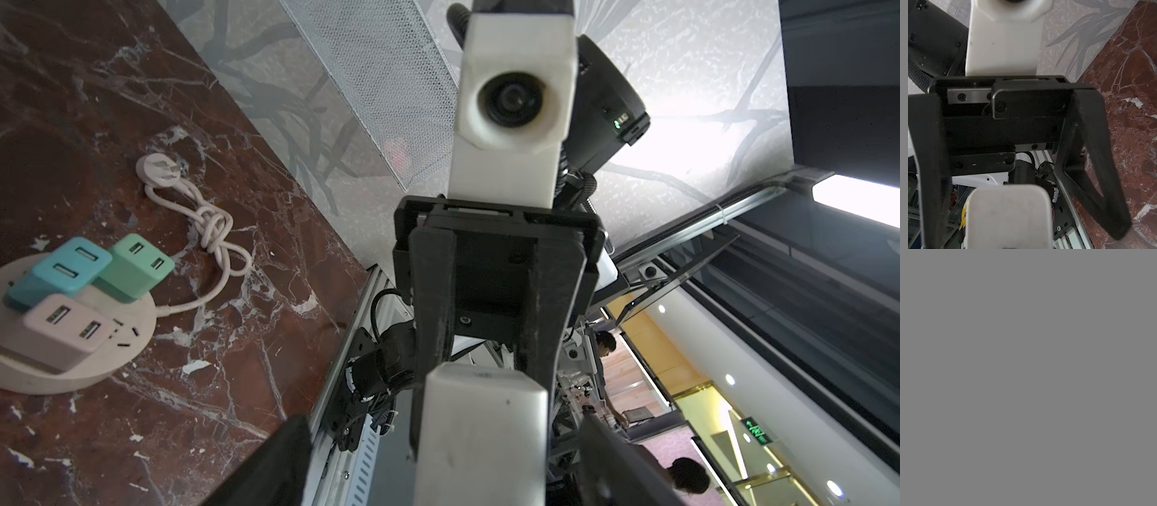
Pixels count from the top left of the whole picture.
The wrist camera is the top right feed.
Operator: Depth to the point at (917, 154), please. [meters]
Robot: Roughly 0.088 m.
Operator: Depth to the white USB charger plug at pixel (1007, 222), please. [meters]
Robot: Roughly 0.070 m.
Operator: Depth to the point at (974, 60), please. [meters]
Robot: Roughly 0.131 m.
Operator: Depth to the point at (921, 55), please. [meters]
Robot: Roughly 0.170 m.
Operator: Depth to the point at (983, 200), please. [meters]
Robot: Roughly 0.070 m.
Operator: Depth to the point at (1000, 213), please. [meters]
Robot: Roughly 0.070 m.
